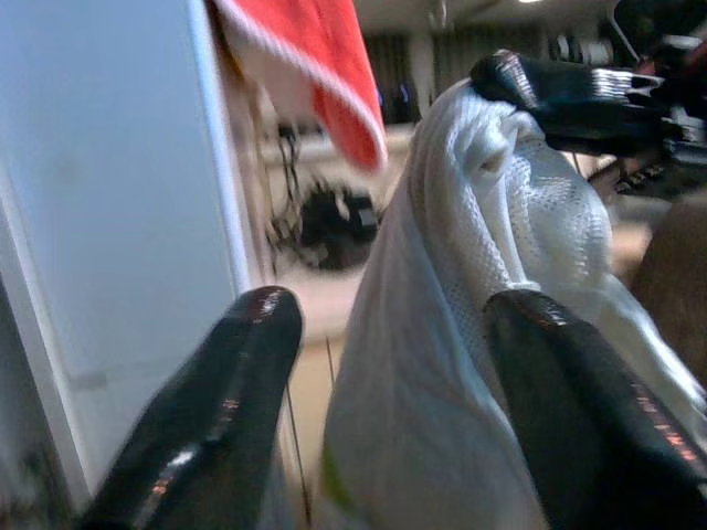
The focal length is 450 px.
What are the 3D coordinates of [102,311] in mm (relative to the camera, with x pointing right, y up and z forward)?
(-173, -30, 305)

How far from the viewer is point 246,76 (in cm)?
39.3

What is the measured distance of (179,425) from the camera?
6.0 cm

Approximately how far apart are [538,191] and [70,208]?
278 mm

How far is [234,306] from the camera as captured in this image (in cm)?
9.0

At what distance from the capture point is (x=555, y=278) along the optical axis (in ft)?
0.557

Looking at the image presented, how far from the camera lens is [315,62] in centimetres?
35.5

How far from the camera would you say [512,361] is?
9.0cm

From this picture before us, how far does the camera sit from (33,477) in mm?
309

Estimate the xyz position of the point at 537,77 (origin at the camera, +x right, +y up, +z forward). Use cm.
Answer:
(6.9, 7.2, 16.8)

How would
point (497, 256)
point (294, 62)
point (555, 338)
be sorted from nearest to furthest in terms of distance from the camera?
point (555, 338)
point (497, 256)
point (294, 62)

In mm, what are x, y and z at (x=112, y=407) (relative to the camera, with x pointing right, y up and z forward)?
(-175, -101, 320)

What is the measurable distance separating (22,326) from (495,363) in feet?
1.014

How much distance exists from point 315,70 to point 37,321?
10.60 inches

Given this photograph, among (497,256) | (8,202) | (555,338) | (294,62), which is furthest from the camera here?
(294,62)

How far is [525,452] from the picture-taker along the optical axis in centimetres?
8.2

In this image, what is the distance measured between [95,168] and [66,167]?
16mm

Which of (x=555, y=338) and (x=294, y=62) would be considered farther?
(x=294, y=62)

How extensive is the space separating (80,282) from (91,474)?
143mm

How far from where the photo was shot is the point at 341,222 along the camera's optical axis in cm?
85.7

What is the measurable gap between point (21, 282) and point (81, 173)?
0.078 m

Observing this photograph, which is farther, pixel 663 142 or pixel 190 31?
pixel 190 31

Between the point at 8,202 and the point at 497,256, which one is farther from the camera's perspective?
the point at 8,202
